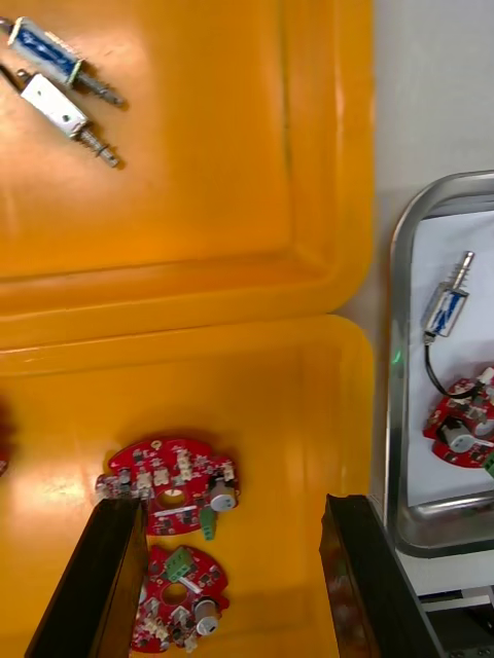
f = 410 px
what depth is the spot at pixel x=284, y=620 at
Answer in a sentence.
The z-distance from the camera to the spot at pixel x=284, y=620 is 327 mm.
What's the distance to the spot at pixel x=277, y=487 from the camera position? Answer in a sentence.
Relative to the camera, the spot at pixel x=277, y=487 sits at a depth of 286 mm.
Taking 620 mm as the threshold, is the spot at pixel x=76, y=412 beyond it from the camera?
Nope
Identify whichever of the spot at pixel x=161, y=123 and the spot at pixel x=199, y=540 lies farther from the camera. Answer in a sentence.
When the spot at pixel x=161, y=123 and the spot at pixel x=199, y=540 are compared by camera distance, the farther is the spot at pixel x=199, y=540.
